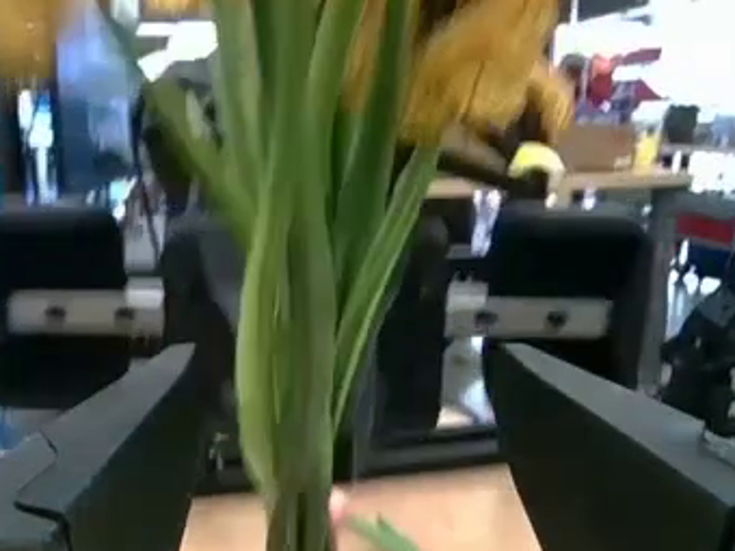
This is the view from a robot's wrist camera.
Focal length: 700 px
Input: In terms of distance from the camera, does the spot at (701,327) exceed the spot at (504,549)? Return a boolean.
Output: True
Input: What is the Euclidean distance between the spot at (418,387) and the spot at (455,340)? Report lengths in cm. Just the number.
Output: 1.9
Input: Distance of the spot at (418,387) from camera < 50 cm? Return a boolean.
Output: True
